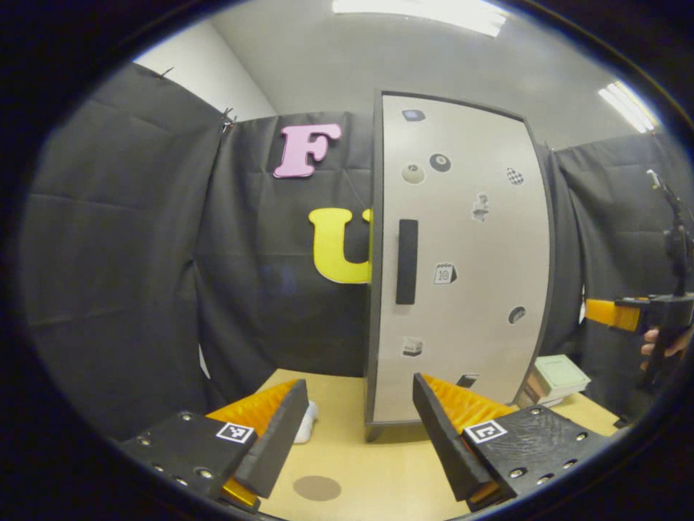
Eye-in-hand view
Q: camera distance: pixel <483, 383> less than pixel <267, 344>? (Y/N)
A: Y.
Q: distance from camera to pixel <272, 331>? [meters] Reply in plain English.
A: The depth is 1.053 m.
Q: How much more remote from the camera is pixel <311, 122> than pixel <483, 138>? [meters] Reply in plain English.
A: Pixel <311, 122> is 0.659 m farther back.
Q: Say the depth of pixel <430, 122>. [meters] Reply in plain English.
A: Around 0.433 m.
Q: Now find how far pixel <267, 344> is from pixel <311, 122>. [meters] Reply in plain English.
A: My estimate is 1.381 m.
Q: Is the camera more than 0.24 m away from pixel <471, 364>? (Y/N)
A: Y.
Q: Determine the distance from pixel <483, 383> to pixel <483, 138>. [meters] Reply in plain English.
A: About 0.712 m, straight-line.
